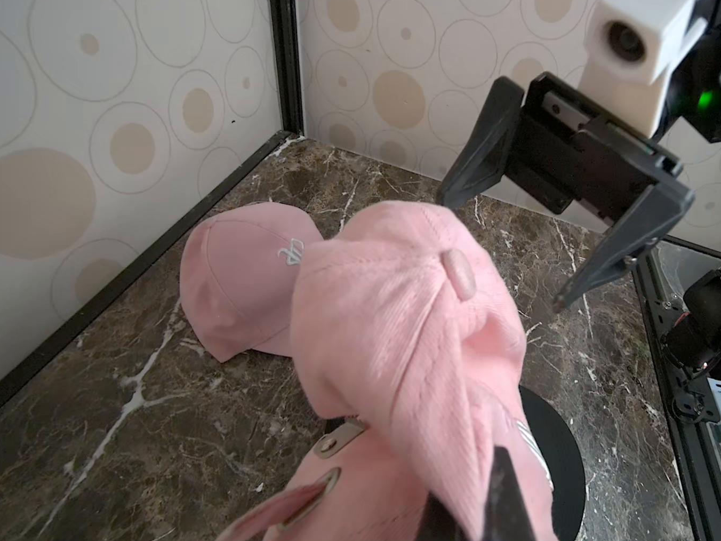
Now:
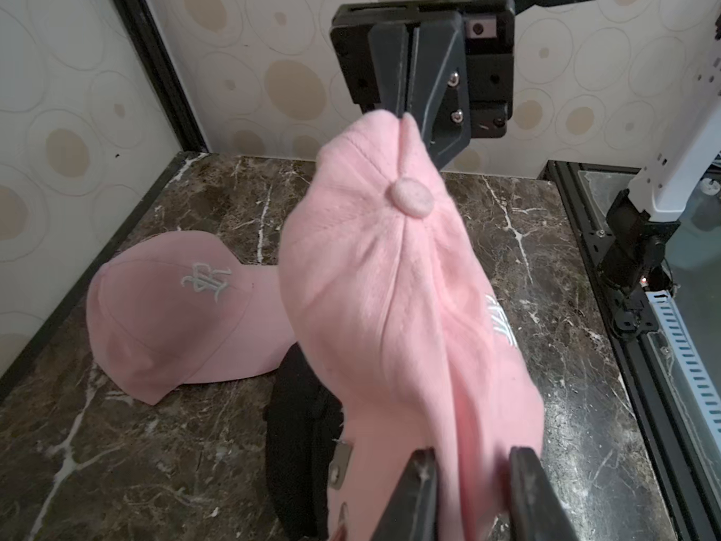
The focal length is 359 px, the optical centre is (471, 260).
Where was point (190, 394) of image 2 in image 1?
[255, 361]
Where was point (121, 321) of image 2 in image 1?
[218, 275]
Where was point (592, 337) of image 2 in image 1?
[648, 411]
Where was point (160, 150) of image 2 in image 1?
[266, 125]
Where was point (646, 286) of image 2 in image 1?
[707, 372]
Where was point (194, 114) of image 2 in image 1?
[302, 100]
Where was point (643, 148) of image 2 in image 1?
[719, 229]
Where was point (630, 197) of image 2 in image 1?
out of view
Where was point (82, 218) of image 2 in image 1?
[192, 170]
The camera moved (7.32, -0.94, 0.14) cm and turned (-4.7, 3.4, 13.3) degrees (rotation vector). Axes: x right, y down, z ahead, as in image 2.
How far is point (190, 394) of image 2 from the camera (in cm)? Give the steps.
Match in image 1: (255, 361)
Lens distortion: small, but non-square pixels can throw off triangulation
Depth by eye ≈ 40.2 cm
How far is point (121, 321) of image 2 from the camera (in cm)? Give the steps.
Match in image 1: (218, 275)
Lens distortion: small
Without the rotation = (218, 275) rotated by (4.7, -3.4, -13.3) degrees = (194, 308)
Parallax in x = 194 − 121 = 73 px
Pixels from centre = 194 − 471 = -277 px
Depth = (focal length × move right − pixels from centre × move ahead) / parallax = (359 × 7.32 − (-277) × 0.14) / 73 = (2627.88 − (-38.78)) / 73 = 2666.66 / 73 = 36.5 cm
